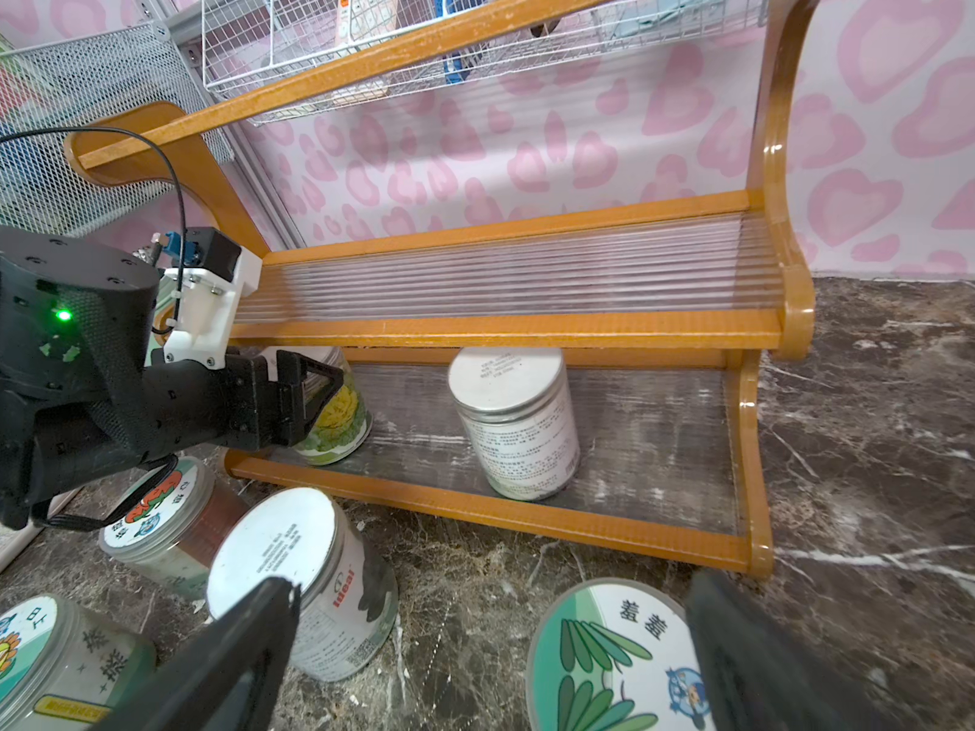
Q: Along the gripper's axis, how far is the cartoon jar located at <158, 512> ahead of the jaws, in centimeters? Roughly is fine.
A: 18 cm
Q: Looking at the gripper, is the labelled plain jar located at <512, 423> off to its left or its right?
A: Right
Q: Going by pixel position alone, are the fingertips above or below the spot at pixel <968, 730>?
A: Above
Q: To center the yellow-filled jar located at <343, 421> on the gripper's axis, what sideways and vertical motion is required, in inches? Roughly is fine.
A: 6 in to the left, 5 in down
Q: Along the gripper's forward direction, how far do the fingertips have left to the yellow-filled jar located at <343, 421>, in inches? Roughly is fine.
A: 11 in
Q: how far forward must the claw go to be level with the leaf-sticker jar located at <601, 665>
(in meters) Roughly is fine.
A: 0.05 m
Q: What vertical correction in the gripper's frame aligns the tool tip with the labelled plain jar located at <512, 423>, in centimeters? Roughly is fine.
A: 7 cm down
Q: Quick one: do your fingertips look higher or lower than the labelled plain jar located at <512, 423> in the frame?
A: Lower
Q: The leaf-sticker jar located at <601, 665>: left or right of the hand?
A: Right
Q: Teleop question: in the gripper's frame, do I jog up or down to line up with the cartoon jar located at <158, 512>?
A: Down
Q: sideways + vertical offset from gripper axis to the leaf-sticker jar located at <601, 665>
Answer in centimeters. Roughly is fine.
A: 5 cm to the right, 11 cm down
